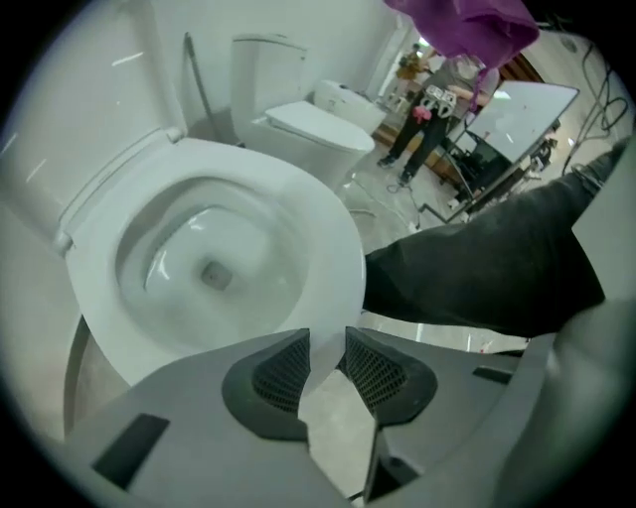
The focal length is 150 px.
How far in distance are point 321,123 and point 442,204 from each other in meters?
1.678

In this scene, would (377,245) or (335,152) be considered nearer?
(335,152)

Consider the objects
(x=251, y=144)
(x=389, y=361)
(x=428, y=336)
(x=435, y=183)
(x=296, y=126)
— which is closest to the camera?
(x=389, y=361)

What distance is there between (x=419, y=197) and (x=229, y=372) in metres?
1.774

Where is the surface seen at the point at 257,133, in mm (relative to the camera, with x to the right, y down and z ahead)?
(-274, -507, 503)

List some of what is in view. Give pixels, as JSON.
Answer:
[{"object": "toilet seat", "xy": [321, 244]}]

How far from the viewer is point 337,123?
603 mm

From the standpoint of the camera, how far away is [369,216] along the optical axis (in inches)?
41.12

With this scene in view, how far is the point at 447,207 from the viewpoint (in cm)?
147.8

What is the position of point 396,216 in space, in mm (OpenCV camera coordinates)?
(585, -302, 1133)

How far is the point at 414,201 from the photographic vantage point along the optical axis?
1282mm

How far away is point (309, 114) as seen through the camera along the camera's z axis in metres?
0.559

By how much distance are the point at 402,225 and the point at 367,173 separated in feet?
1.885

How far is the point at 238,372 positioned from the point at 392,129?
94.42 inches

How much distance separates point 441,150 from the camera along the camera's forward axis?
160.7 cm

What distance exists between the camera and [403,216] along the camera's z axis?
1.162 metres

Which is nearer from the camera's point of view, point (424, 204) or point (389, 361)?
point (389, 361)

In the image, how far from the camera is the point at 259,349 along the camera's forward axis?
0.243 ft
